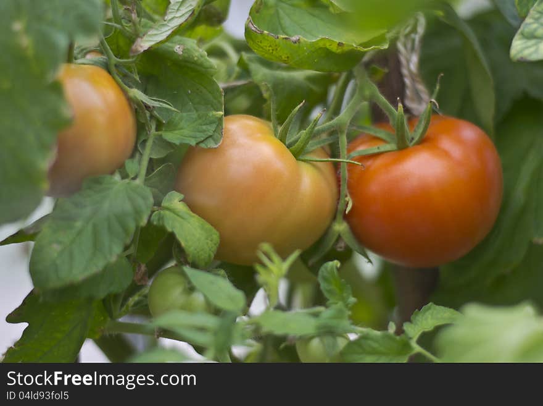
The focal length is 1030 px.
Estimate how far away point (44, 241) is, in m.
0.396
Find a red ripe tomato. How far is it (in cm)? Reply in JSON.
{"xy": [426, 194], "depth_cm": 48.9}
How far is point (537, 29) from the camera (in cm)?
45.1
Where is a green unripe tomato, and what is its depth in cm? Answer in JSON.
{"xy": [174, 293], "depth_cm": 42.8}
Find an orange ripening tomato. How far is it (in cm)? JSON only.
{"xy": [257, 191], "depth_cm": 45.4}
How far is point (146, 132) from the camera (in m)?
0.447
